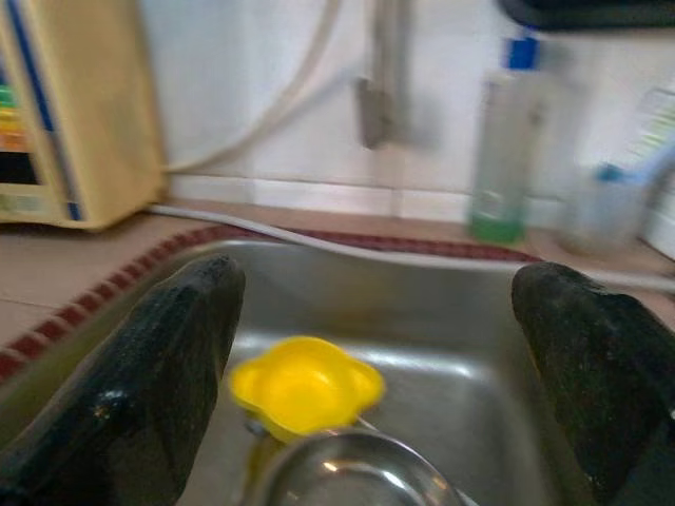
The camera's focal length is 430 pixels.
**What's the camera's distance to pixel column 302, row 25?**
0.461 m.

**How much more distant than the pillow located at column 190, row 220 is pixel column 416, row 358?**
Not found.

